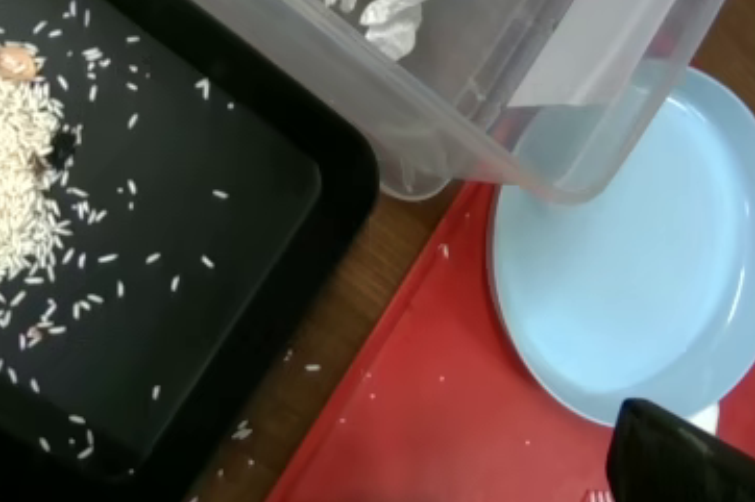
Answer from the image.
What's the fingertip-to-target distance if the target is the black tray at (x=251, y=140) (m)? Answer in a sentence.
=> The black tray at (x=251, y=140) is located 0.211 m from the end effector's fingertips.
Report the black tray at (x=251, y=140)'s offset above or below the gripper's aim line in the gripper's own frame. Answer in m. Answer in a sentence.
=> The TCP, moving up or down in gripper coordinates to center on the black tray at (x=251, y=140), needs to go 0.037 m down.
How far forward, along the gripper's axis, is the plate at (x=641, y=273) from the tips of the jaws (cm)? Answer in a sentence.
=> Looking down the gripper's axis, the fingertips are behind the plate at (x=641, y=273) by 23.0 cm.
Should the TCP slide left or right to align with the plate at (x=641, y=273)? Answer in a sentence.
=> To line up with the plate at (x=641, y=273), the gripper must shift right.
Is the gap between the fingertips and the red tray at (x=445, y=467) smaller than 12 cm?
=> No.
